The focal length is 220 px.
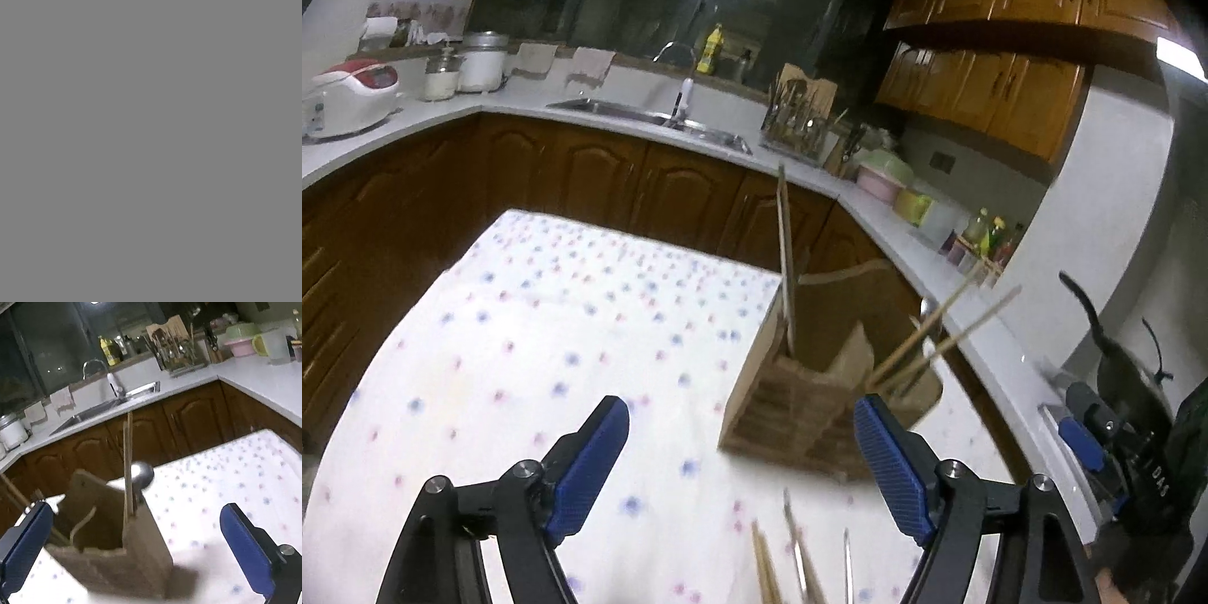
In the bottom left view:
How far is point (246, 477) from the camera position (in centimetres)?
40.3

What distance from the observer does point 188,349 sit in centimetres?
138.4

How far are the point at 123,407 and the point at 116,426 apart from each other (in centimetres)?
12.4

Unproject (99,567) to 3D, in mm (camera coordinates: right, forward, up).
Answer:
(-59, 237, -139)

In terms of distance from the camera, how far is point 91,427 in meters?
1.29

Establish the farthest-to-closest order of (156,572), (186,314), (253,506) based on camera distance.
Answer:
(186,314)
(253,506)
(156,572)

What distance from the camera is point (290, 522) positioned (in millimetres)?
268

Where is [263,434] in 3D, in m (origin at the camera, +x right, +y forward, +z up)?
(0.283, 0.505, 0.043)

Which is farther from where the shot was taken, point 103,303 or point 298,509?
point 103,303

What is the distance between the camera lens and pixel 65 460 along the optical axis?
54.90 inches

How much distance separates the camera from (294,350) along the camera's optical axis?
2.436 feet

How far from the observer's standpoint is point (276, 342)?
31.24 inches

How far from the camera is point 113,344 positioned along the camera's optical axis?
1.60 m

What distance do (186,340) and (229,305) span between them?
663mm

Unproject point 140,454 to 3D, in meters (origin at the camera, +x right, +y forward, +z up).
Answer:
(-0.063, 1.352, -0.011)

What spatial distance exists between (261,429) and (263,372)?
10.86 inches

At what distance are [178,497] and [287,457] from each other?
0.792 ft

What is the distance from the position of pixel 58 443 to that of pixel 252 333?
151.6 cm

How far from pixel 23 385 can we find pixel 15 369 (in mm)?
197

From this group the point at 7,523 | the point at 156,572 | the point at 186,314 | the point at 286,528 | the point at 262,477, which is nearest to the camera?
the point at 156,572

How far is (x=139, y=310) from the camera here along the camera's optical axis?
158.7 centimetres

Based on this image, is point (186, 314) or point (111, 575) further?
point (186, 314)

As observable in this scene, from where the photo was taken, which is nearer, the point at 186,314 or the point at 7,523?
the point at 7,523
